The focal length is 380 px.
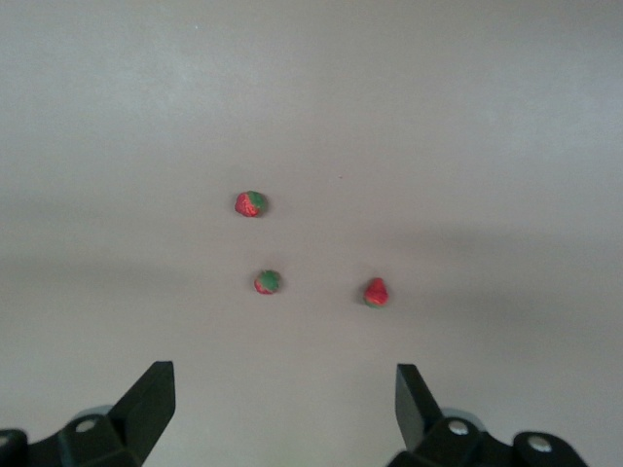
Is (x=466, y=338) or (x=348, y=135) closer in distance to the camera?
(x=348, y=135)

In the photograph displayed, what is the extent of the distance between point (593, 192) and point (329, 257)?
345 millimetres

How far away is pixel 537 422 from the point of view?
1.845ft

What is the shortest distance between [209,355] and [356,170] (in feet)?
1.11

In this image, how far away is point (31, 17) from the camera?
44.0 centimetres

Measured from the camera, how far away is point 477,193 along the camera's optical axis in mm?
477

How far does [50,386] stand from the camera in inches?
22.43

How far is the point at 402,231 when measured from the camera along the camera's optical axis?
1.615 ft

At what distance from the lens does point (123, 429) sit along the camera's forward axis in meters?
0.11

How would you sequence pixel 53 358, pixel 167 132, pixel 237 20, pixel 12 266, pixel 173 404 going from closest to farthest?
pixel 173 404
pixel 237 20
pixel 167 132
pixel 12 266
pixel 53 358

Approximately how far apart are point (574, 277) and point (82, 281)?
676mm

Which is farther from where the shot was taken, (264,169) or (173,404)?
(264,169)

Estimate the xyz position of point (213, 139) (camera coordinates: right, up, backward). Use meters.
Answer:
(-0.125, 0.119, -0.470)

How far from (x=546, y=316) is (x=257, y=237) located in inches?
16.22

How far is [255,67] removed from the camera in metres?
0.45

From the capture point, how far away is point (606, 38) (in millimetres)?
428

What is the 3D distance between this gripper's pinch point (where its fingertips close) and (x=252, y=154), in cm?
35.5

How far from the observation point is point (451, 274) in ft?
1.66

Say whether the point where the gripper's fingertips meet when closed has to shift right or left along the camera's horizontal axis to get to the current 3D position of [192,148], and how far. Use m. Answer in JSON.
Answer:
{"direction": "left", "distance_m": 0.142}

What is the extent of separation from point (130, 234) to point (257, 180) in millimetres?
189

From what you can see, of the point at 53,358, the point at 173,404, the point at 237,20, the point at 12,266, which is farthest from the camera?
the point at 53,358

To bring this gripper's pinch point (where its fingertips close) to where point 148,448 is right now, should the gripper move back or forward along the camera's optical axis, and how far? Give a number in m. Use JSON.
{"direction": "back", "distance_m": 0.040}

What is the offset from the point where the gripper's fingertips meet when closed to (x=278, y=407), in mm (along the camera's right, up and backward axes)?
(-42, -201, -404)

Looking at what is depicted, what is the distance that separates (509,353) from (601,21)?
0.43 meters

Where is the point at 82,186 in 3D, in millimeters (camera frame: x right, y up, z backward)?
(-303, 64, -489)

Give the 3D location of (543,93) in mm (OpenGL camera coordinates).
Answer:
(274, 168, -445)

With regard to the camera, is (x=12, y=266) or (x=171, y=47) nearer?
(x=171, y=47)
